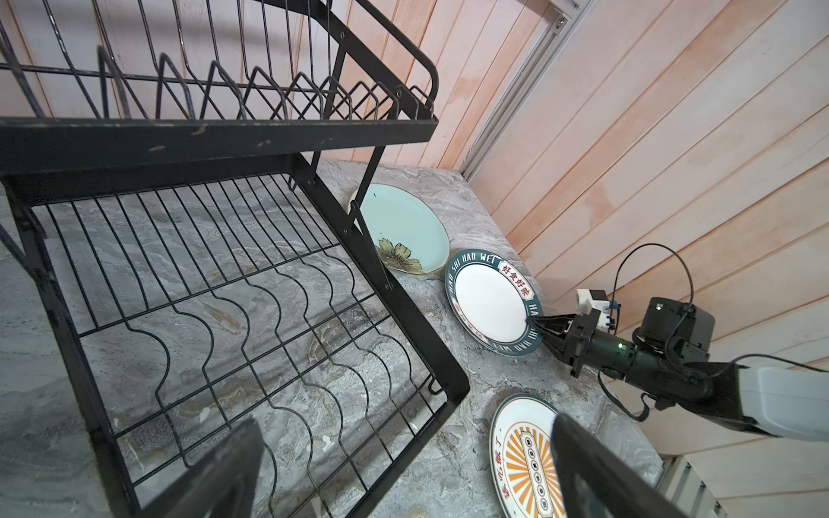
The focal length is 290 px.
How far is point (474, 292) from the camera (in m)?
0.537
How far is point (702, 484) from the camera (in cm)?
51.0
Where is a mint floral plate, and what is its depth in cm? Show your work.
Location: (407, 231)
Endpoints: (388, 185), (425, 274)
Size in the image = sqrt((425 - 388)^2 + (274 - 185)^2) = 96 px
Actual size ≈ 18.8 cm
Depth = focal length * actual size / size in the image = 290 * 18.8 / 96 = 56.8 cm
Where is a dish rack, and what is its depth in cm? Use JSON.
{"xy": [226, 304], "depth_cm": 33.2}
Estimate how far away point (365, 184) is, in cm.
34.7
